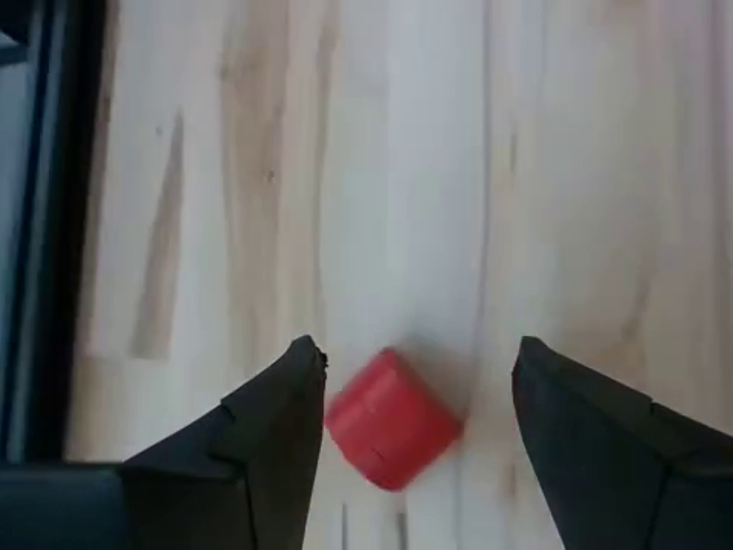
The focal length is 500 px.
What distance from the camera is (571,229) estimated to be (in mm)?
145

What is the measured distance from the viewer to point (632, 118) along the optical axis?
0.142 meters

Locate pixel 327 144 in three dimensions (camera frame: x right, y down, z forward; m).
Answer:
(-0.014, -0.045, 0.173)

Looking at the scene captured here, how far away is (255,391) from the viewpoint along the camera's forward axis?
79 millimetres

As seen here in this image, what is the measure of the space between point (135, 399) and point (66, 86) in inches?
5.19

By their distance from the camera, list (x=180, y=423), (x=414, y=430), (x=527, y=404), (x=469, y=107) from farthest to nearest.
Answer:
(x=180, y=423) → (x=469, y=107) → (x=414, y=430) → (x=527, y=404)

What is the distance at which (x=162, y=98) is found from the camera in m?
0.199

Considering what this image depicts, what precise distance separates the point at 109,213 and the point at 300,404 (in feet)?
0.523

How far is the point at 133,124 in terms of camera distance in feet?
0.664

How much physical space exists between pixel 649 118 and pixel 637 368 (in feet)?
0.235

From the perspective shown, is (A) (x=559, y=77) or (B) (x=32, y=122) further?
(B) (x=32, y=122)

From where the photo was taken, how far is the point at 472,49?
16.0 cm

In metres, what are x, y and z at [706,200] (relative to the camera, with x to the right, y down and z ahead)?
(0.093, -0.020, 0.134)

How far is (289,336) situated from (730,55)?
156mm

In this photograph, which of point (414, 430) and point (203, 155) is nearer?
point (414, 430)

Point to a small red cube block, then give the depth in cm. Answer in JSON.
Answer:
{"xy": [391, 417], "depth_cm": 13.5}

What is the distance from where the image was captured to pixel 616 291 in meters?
0.139

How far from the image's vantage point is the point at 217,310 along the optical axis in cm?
18.0
